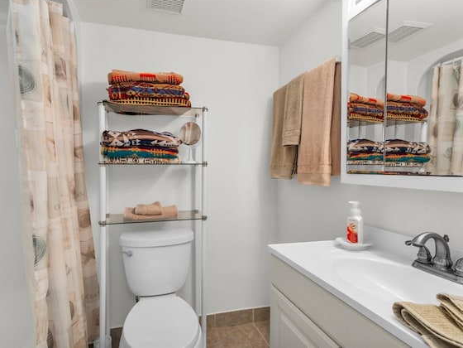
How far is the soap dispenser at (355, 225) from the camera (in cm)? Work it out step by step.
Opposite edges: (354, 201), (354, 244)
Physical size ≈ 19.8 cm
Size in pixels = 244 - 201 = 43 px
Focal length ≈ 270 px
Depth = focal length · physical size / size in pixels = 270 · 19.8 / 43 = 124.3 cm
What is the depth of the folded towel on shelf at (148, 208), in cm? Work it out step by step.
Opposite edges: (133, 211), (162, 207)
Physical size ≈ 18.1 cm
Size in pixels = √((162 - 133)² + (211 - 207)²) = 29 px
Depth = focal length · physical size / size in pixels = 270 · 18.1 / 29 = 168.5 cm
